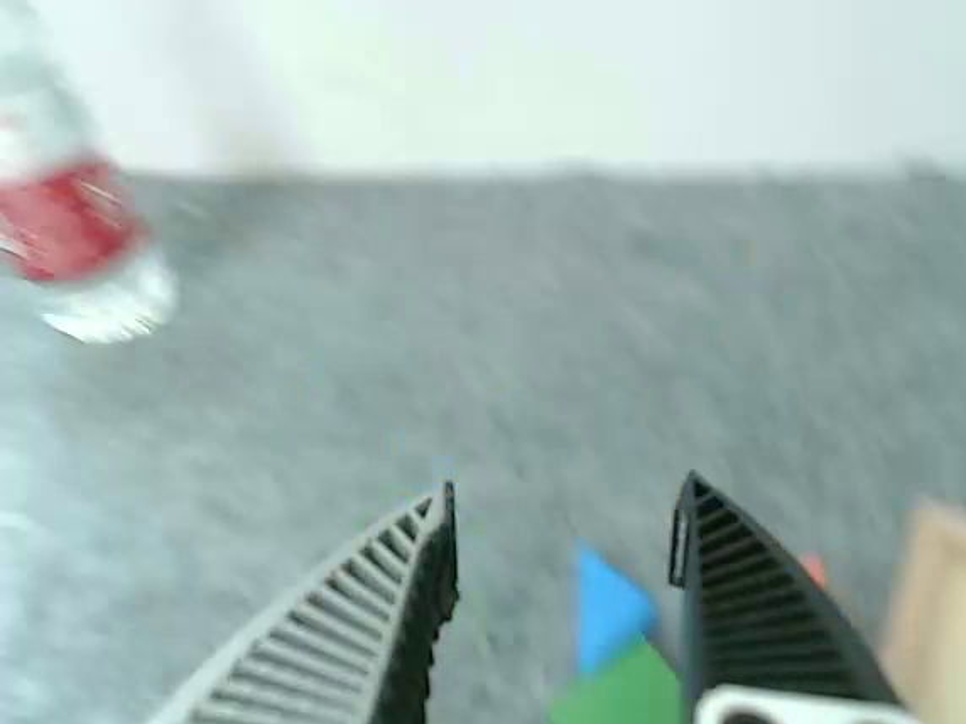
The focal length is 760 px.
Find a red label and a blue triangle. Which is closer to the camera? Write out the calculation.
Red label: pixel (70, 221), depth: about 38.0 cm
Blue triangle: pixel (617, 611), depth: about 22.9 cm
Comparison: 22.9 < 38.0
Closer to the camera: blue triangle
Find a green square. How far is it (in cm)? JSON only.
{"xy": [617, 719], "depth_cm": 20.7}
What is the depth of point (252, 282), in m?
0.403
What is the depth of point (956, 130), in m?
0.432
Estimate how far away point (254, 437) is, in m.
0.331
